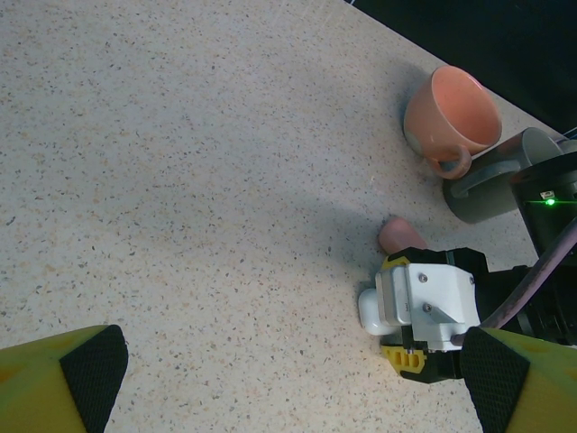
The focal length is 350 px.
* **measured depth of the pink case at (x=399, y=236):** 38.1 centimetres
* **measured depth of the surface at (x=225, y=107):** 37.1 centimetres
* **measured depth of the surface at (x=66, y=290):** 25.5 centimetres
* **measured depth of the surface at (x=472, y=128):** 46.5 centimetres
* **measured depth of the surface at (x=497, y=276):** 26.5 centimetres
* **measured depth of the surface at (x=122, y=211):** 29.1 centimetres
